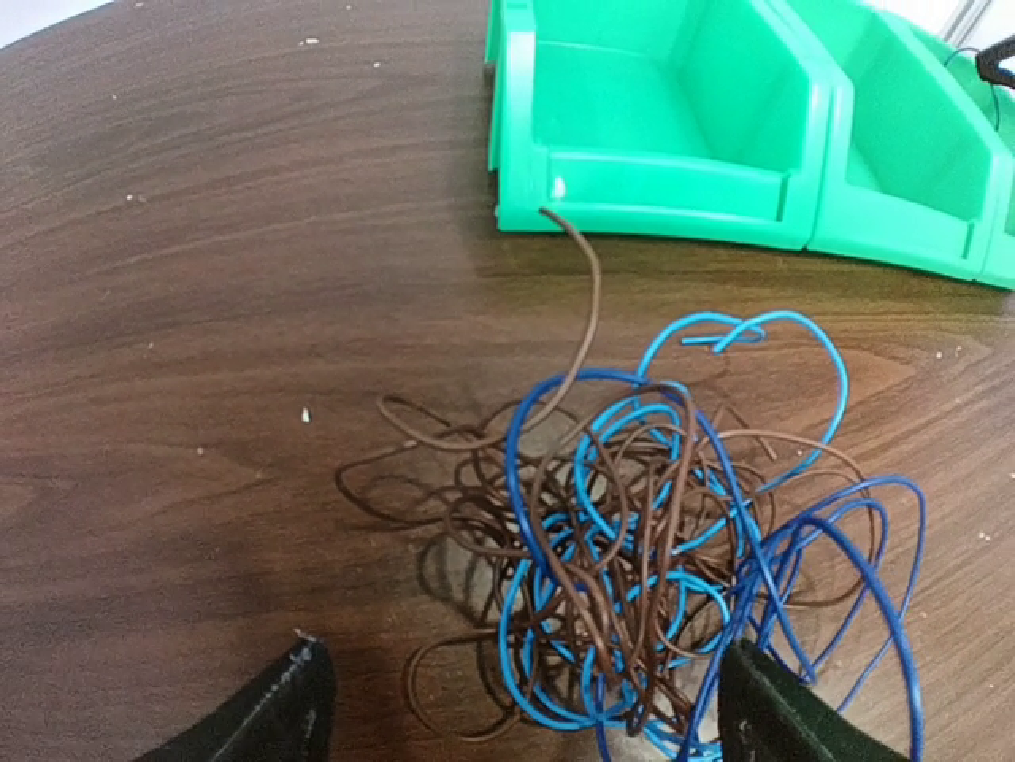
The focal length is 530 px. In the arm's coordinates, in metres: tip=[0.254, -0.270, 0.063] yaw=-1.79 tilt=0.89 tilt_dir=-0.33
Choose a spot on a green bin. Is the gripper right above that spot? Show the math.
Green bin: at (654, 118)
Going straight down, the gripper lands at: (506, 665)
Gap right in the image ≈ 0.070 m
Gap up in the image ≈ 0.240 m
Image right, in the arm's axes = (cos(yaw), sin(yaw)) = (cos(-1.79), sin(-1.79)) = (-0.217, -0.976)
Image up, in the arm's axes = (-sin(yaw), cos(yaw)) = (0.976, -0.217)
Move = gap right × image right + gap up × image up = 0.070 × (-0.217, -0.976) + 0.240 × (0.976, -0.217) = (0.219, -0.120) m
Goal = tip + move = (0.254, -0.270) + (0.219, -0.120) = (0.473, -0.390) m
Distance to move = √(0.219² + (-0.120)²) = 0.250 m
Lined up (within 0.02 m)? 0.250 ≥ 0.02, so no
